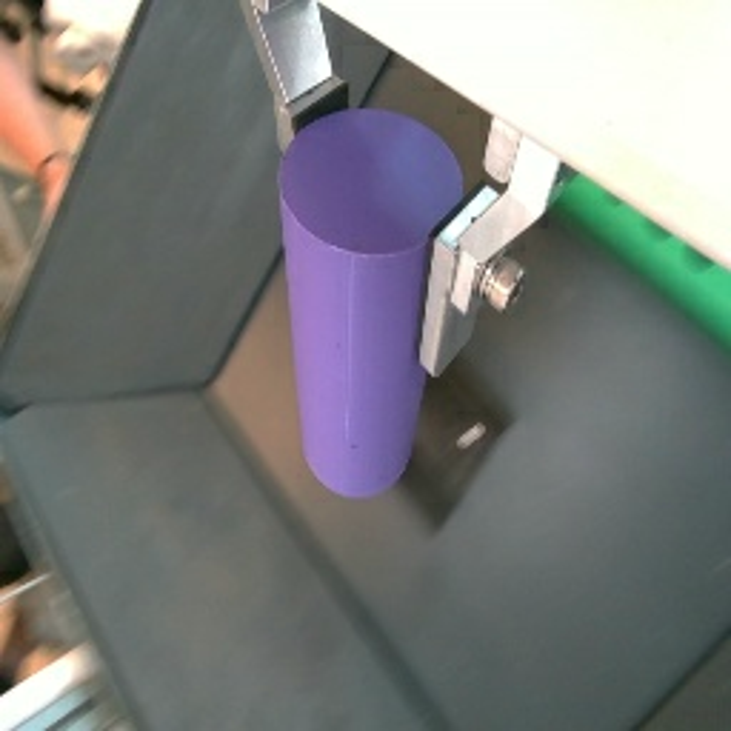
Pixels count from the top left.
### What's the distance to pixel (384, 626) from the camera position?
around 473 mm

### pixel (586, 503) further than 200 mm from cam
yep

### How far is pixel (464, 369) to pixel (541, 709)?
around 250 mm

